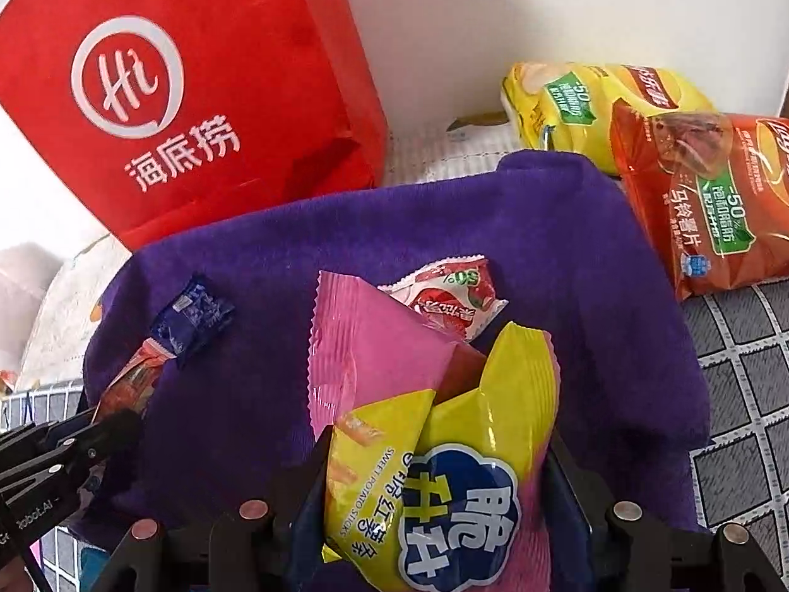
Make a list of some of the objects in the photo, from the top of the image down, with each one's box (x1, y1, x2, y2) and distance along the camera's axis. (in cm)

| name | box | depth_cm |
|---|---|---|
| yellow potato chip bag | [502, 63, 713, 174] | 19.7 |
| small red white snack packet | [379, 255, 508, 342] | 17.2 |
| dark blue snack wrapper | [150, 274, 235, 367] | 19.6 |
| red snack packet | [93, 338, 175, 421] | 15.7 |

